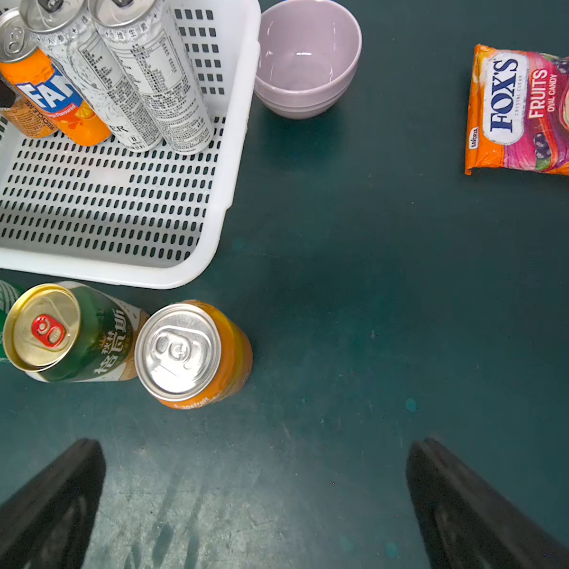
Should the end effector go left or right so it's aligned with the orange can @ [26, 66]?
Left.
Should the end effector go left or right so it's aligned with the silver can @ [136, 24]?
Left.
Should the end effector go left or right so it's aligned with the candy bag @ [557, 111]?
Right.
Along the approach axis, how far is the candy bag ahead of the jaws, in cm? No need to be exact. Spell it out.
Twenty-eight centimetres.
